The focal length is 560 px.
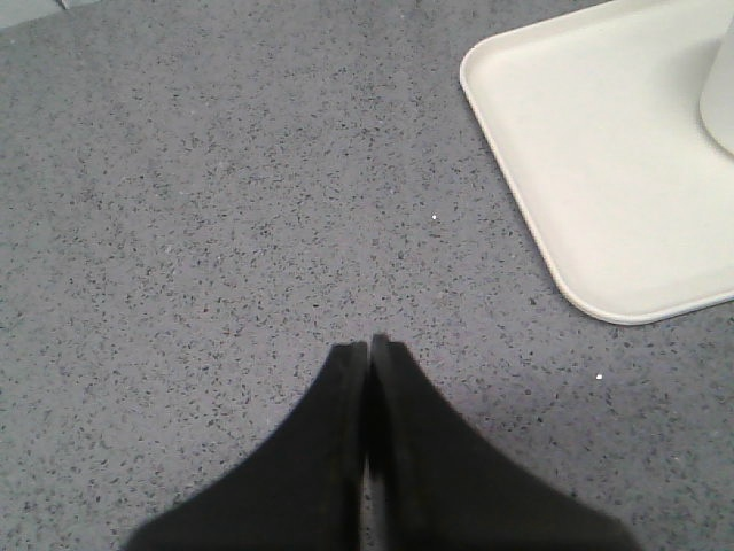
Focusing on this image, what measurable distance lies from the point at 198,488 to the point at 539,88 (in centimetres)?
30.8

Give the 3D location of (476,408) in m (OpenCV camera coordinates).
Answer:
(0.052, 0.076, 0.271)

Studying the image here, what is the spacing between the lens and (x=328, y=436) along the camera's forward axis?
8.0 centimetres

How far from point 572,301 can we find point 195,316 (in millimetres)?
206

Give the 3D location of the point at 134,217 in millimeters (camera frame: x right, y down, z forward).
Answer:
(-153, -21, 371)

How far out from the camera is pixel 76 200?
1.274 feet

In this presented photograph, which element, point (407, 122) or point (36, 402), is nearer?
point (36, 402)

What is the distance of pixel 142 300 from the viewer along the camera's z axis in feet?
1.102

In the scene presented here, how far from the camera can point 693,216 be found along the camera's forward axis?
302mm

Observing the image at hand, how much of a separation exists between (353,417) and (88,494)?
254 mm

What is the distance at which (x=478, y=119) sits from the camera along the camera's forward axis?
34.8 centimetres

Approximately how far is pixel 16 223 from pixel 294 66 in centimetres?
22.3

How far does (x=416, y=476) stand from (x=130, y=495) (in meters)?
0.258

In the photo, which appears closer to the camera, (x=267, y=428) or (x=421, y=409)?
(x=421, y=409)

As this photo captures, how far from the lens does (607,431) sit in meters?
0.256

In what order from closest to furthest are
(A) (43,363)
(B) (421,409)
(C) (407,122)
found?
(B) (421,409) → (A) (43,363) → (C) (407,122)

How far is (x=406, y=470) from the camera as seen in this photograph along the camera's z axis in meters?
0.072

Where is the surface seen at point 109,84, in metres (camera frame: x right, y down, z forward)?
(-0.205, -0.131, 0.450)

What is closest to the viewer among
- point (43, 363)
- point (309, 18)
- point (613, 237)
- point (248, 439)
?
point (248, 439)

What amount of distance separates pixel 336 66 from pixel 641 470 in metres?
0.322

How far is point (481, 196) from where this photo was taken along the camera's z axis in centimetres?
33.4

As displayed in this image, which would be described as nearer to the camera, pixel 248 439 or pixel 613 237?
pixel 248 439

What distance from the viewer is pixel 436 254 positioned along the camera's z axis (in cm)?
31.9
